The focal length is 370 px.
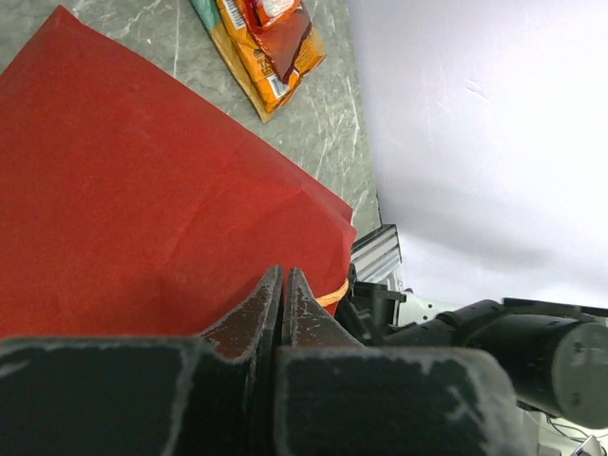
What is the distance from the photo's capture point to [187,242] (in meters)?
0.17

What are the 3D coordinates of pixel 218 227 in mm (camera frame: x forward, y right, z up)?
(172, -39, 1)

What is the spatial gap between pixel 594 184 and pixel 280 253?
64.7 cm

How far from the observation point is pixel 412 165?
773 millimetres

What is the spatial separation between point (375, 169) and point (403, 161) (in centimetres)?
6.9

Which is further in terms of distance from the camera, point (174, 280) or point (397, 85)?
point (397, 85)

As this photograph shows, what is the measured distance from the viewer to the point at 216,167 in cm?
18.7

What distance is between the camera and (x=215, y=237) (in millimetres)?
169

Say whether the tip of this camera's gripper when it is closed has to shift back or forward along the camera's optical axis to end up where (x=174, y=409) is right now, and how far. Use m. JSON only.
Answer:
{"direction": "back", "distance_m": 0.115}

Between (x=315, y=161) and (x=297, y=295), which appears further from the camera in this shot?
(x=315, y=161)

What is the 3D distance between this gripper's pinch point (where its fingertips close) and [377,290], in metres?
0.41

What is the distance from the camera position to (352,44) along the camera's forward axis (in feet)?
2.36

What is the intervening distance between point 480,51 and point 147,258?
0.68m

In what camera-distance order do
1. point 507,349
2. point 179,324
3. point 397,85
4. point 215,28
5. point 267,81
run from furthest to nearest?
point 397,85, point 267,81, point 215,28, point 507,349, point 179,324

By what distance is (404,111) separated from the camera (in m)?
0.75

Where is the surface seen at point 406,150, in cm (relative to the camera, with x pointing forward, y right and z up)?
(77.1, 21.4, 16.6)

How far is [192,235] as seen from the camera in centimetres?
16.9

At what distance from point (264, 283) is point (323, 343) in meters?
0.05

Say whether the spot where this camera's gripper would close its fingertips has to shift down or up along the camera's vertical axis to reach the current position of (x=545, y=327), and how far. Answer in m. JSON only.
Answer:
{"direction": "down", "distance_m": 0.037}

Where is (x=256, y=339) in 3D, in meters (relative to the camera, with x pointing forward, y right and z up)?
(0.077, -0.010, -0.023)

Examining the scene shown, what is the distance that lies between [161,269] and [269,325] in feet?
0.30

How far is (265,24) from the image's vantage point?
453 mm

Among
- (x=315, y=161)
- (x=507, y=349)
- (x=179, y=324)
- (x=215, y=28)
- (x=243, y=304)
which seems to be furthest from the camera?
(x=315, y=161)

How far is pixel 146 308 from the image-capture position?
158 mm

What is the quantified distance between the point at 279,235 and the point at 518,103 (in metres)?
0.62

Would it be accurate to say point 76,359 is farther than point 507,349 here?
No

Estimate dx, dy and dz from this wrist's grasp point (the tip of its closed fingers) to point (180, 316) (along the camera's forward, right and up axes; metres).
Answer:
(0.007, -0.053, -0.017)
